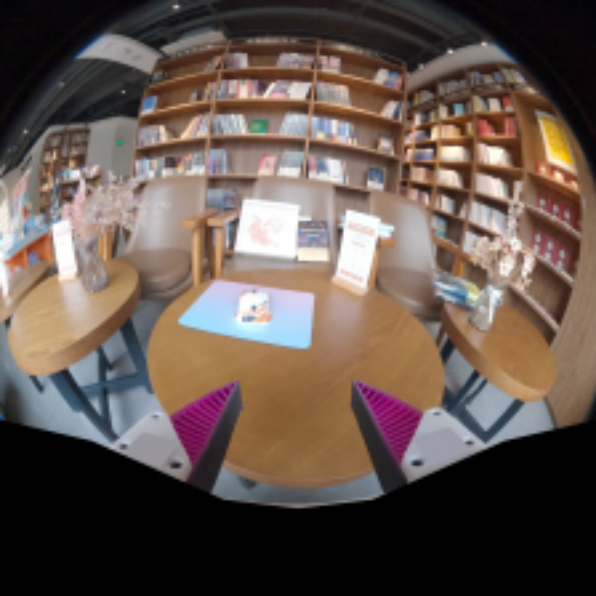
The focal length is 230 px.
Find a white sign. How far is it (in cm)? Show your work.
Pixel: (267, 227)
Edges: (240, 225), (295, 231)
Size in the image = √((295 - 240)² + (231 - 225)²) = 55 px
Physical size ≈ 27.4 cm
Distance = focal length × physical size / size in the image = 230 × 27.4 / 55 = 114.6 cm
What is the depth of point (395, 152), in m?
1.739
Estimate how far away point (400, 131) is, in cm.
155.8
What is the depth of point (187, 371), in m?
0.321
